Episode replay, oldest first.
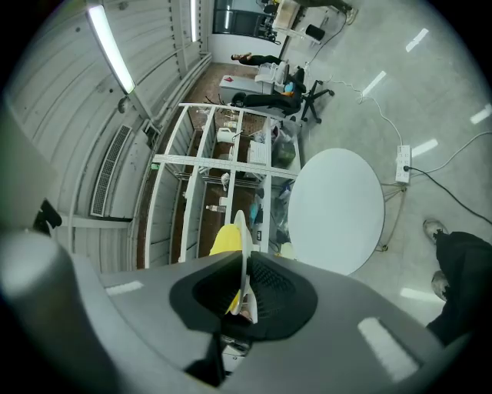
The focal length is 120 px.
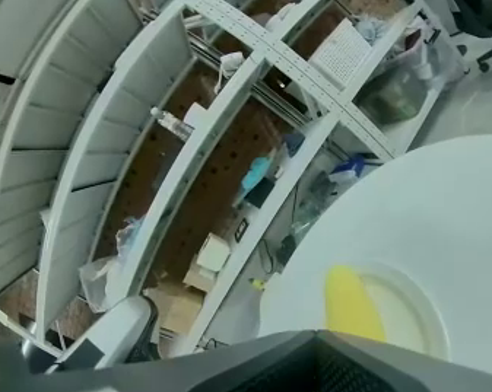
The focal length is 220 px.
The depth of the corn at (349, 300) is 17 cm.
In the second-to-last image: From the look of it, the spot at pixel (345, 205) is 30 cm from the camera.
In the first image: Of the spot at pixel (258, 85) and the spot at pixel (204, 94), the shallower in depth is the spot at pixel (258, 85).
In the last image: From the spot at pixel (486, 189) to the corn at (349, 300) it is 17 cm.
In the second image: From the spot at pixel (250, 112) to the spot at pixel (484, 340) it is 159 cm.
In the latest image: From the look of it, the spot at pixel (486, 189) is 12 cm from the camera.
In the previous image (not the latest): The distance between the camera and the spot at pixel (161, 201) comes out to 125 cm.
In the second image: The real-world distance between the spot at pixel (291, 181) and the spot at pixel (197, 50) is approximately 109 cm.
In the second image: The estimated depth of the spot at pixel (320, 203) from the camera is 131 cm.
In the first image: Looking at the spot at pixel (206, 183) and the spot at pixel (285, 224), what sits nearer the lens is the spot at pixel (285, 224).
